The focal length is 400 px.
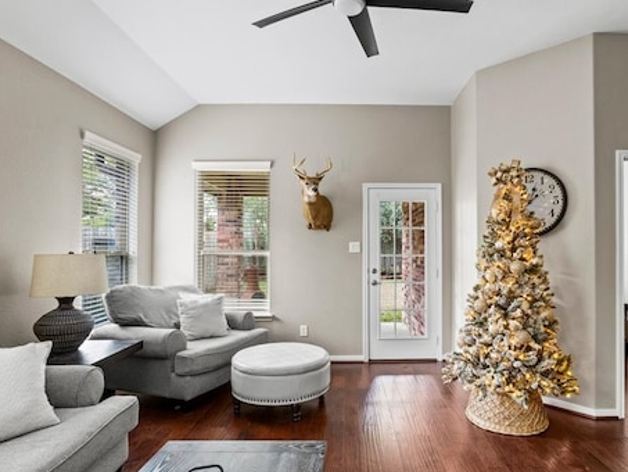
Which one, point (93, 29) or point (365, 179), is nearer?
point (93, 29)

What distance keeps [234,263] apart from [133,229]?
1094mm

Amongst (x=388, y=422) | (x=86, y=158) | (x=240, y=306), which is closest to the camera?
(x=388, y=422)

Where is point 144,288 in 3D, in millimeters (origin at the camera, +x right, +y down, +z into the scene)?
(-1540, 490, 3955)

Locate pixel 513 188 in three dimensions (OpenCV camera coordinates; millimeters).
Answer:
(1476, -352, 2836)

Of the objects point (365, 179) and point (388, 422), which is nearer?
point (388, 422)

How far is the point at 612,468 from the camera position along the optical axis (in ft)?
7.02

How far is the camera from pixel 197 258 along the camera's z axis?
15.7 feet

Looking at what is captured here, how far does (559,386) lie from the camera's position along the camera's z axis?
260 centimetres

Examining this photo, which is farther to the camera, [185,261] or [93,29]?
[185,261]

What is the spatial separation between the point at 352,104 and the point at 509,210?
2.42 metres

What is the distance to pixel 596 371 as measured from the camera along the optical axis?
2825 mm

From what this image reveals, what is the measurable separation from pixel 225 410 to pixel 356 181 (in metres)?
2.67

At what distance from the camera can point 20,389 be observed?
191 centimetres

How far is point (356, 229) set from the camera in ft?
15.0

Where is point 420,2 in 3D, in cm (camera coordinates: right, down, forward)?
(57, -122, 210)

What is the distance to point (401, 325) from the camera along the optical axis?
14.7ft

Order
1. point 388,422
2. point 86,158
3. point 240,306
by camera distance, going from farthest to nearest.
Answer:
1. point 240,306
2. point 86,158
3. point 388,422

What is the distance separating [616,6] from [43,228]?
14.6 feet

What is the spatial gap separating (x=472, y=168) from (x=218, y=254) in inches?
115

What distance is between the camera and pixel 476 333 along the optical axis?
2825mm

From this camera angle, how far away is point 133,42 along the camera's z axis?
351 cm

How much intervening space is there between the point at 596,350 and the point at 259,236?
3462 millimetres
